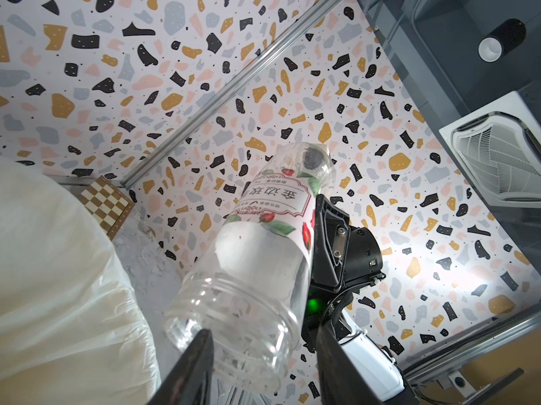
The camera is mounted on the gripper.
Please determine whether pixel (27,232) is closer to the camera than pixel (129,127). yes
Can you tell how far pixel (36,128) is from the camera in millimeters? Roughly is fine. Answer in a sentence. Its depth is about 466 millimetres.
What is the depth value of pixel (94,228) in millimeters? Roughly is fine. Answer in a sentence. It's 220 millimetres away.
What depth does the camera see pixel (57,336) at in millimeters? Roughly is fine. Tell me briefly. Maybe 207 millimetres.
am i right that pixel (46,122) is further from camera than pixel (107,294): yes
